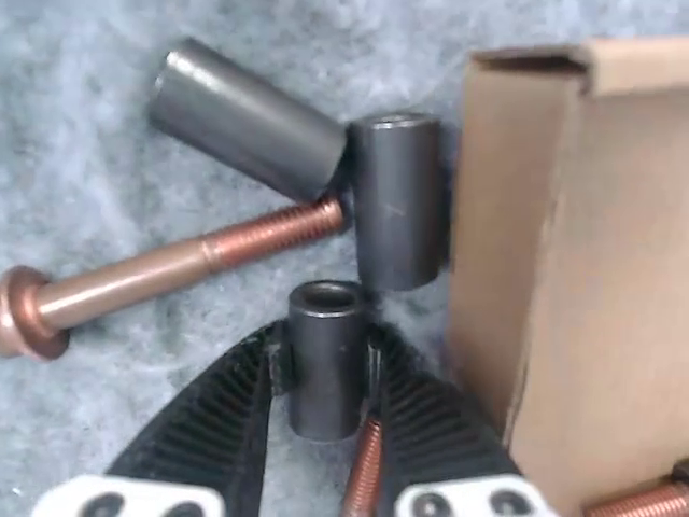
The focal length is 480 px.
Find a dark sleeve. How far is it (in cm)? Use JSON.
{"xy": [325, 324], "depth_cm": 10.5}
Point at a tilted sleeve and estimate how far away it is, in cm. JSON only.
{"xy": [245, 120], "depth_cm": 9.8}
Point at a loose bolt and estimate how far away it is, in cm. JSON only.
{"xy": [173, 270], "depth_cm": 11.2}
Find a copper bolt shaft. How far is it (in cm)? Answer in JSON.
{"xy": [365, 478], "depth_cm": 13.2}
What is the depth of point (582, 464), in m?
0.144
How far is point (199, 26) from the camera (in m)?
0.101
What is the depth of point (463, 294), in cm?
11.9
